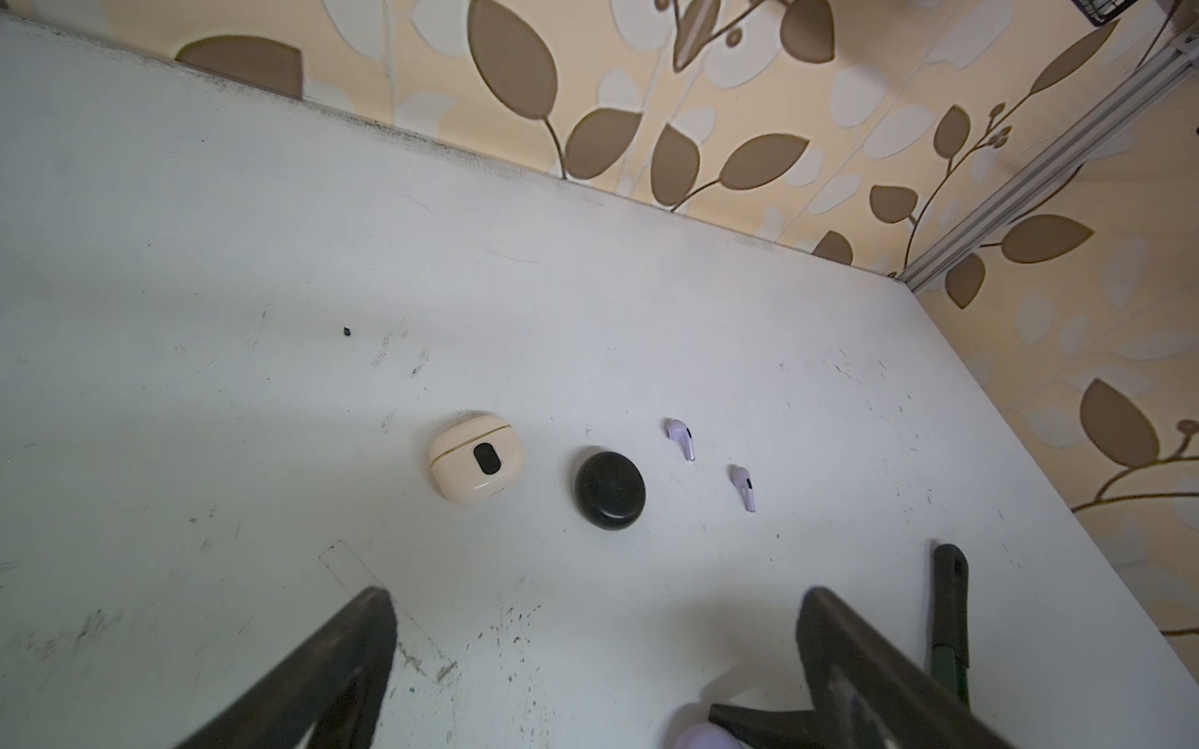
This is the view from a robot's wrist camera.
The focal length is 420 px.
estimated width of the black round case near (609, 481)	5 cm.
measured depth of the cream case near (475, 457)	24 cm.
distance camera to the black round case near (609, 481)	28 cm.
